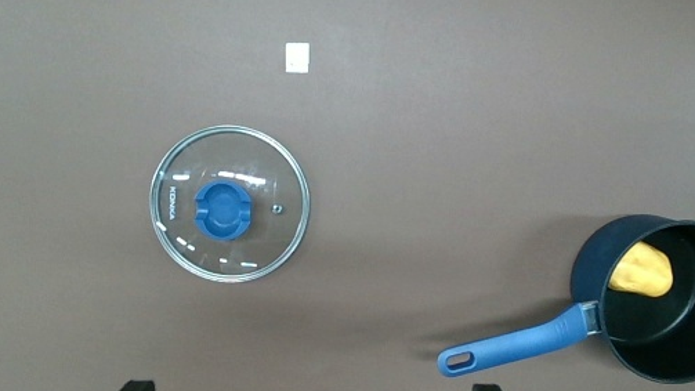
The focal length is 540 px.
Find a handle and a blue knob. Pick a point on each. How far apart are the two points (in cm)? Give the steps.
Handle: pixel (564, 330), depth ≈ 53.2 cm
Blue knob: pixel (224, 202), depth ≈ 54.5 cm
Gap in the image plane ≈ 36.5 cm
Depth gap = 54.5 - 53.2 = 1.3 cm
Total distance = √(gap in the image plane² + depth gap²) = √(36.5² + 1.3²) = 36.5 cm
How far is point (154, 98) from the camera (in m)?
0.572
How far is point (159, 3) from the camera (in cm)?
56.1
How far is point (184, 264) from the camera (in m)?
0.589
